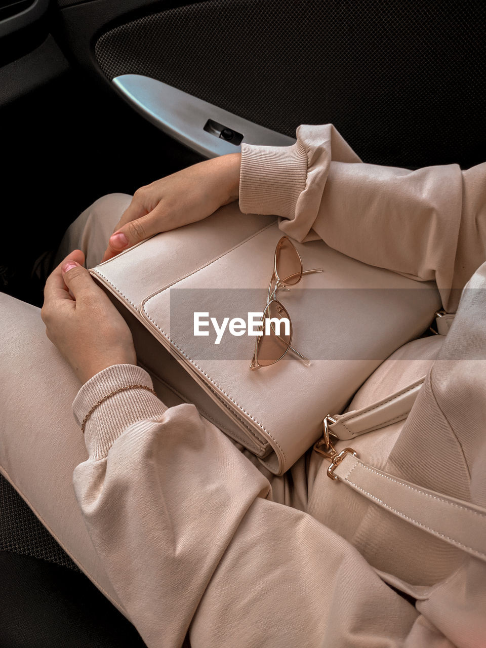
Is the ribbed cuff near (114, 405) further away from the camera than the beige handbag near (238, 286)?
nope
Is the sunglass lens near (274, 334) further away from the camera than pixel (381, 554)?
yep
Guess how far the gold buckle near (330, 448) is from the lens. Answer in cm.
49.1 centimetres
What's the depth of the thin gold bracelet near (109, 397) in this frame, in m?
0.478 metres
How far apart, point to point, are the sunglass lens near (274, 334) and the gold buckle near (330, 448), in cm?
11.4 centimetres
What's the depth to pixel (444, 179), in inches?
21.8 inches
